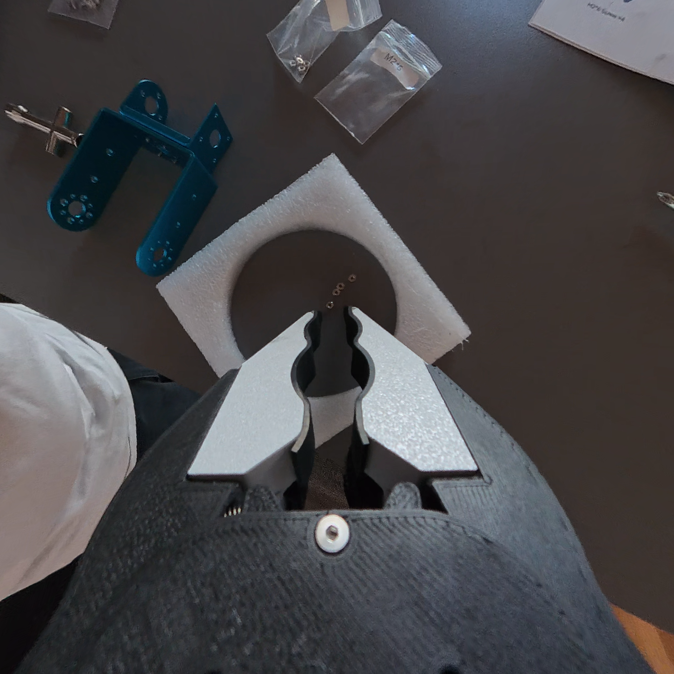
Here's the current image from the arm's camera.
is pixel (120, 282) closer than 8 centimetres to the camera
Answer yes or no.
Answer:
No
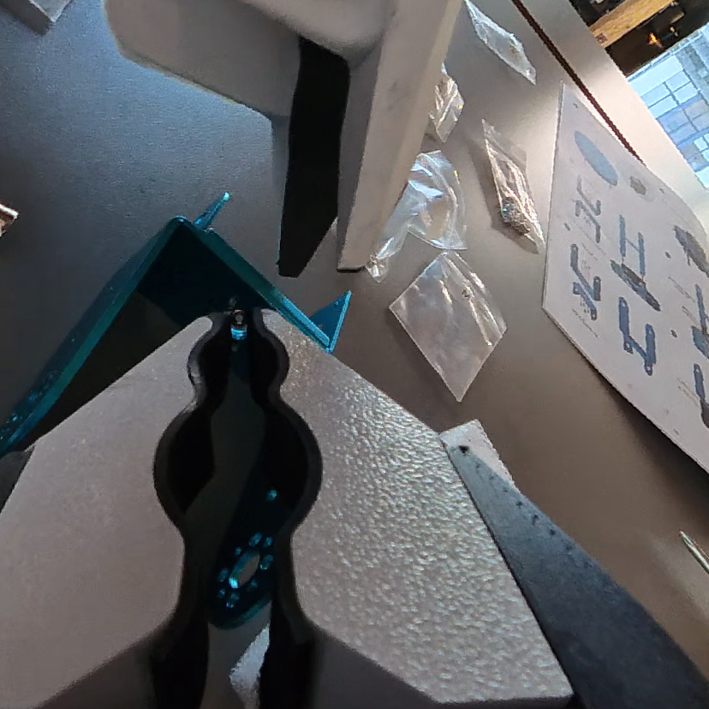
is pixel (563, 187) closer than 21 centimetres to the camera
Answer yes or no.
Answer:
No
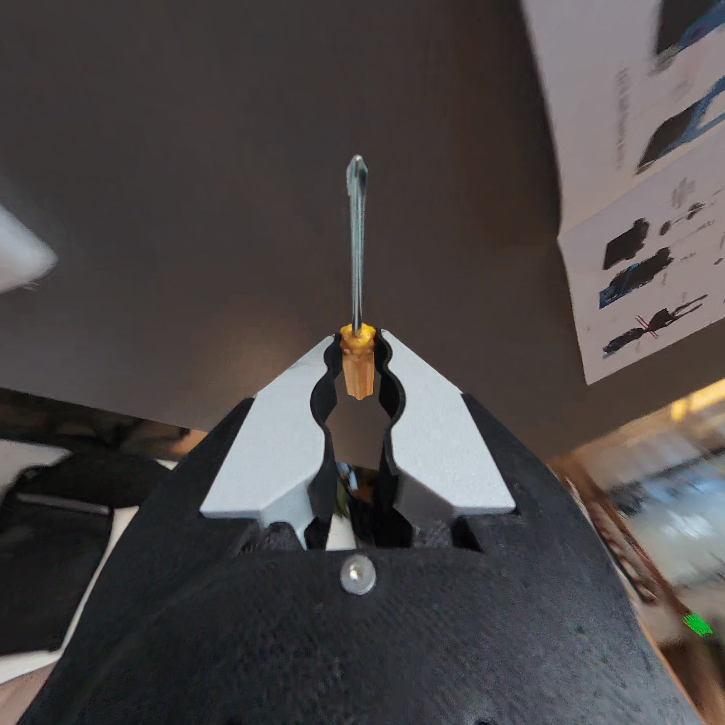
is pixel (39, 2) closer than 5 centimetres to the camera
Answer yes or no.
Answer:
No
